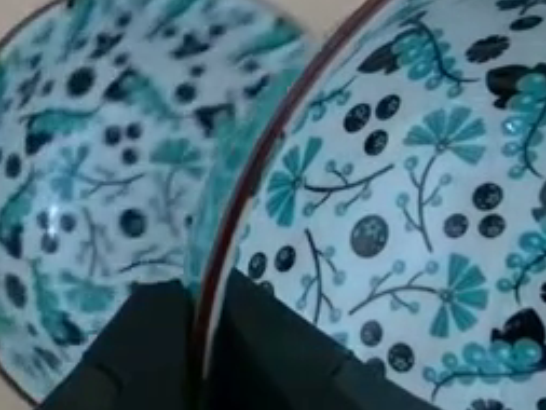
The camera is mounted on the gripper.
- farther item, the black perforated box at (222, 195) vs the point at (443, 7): Not in the image.
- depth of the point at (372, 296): 14.9 cm.
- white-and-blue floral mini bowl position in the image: (525, 186)
